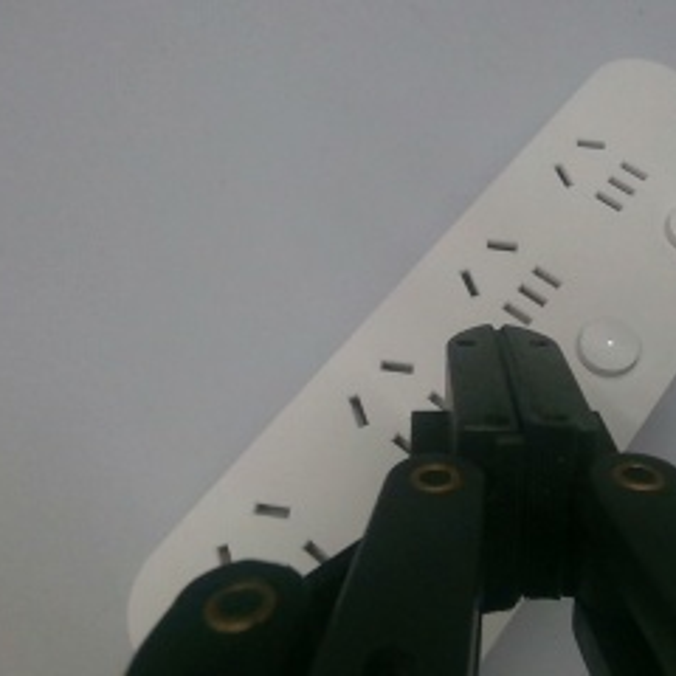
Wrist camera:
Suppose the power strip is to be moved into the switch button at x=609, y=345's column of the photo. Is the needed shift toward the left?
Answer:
no
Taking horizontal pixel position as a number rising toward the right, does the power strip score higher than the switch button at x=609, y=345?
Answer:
no
